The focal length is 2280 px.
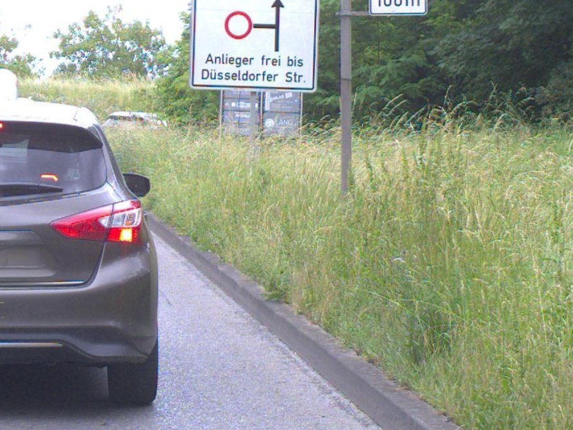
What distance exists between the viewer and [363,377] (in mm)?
12016

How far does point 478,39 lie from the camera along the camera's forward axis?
3767 centimetres

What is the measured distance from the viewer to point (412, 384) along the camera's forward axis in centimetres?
1127

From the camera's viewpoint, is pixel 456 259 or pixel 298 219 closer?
pixel 456 259

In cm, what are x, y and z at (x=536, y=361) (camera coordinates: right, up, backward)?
(105, -61, -971)

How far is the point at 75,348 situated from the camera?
35.0 ft

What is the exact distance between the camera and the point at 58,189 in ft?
35.3

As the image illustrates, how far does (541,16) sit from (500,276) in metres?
25.1

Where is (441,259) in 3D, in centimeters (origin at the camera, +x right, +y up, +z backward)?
(78, -22, -1158)

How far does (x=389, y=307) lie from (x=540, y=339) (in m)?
3.10

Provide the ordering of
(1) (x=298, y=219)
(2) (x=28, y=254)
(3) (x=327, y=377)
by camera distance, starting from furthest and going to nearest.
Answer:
(1) (x=298, y=219) → (3) (x=327, y=377) → (2) (x=28, y=254)

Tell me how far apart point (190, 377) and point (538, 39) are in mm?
25249

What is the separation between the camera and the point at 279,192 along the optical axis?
843 inches

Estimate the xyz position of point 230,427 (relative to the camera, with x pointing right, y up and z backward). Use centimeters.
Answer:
(-27, -100, -1090)

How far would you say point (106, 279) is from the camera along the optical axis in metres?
10.8

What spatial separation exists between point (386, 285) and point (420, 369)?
205 centimetres

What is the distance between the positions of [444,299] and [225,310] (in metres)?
5.98

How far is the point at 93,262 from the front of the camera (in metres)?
10.7

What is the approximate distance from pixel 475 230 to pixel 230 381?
5.77 feet

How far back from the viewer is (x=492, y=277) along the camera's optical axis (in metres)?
11.3

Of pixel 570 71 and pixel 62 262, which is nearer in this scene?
pixel 62 262

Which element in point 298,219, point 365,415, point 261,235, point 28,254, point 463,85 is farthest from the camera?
point 463,85

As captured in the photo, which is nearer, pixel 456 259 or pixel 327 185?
pixel 456 259
